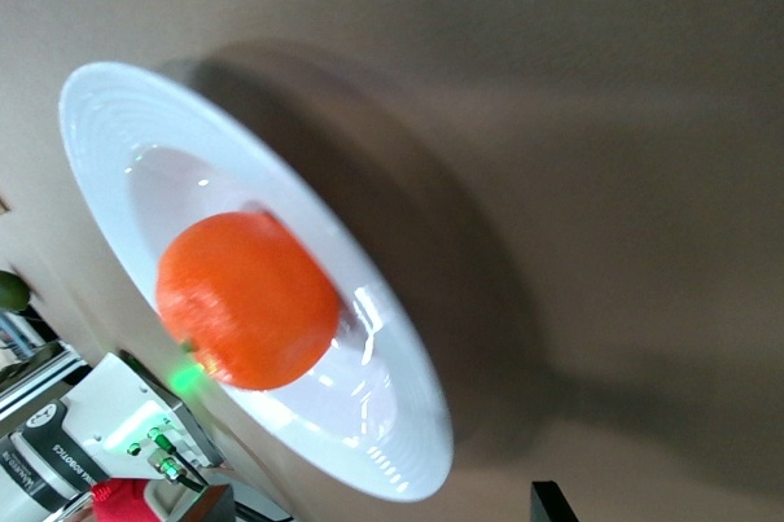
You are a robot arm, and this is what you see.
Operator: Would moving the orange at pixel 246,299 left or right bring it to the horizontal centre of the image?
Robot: right
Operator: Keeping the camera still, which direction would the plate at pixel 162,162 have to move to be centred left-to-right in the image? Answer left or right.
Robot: right
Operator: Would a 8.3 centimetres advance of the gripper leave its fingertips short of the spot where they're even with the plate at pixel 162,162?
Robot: no
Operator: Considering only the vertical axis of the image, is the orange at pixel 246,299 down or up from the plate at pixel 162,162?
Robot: down
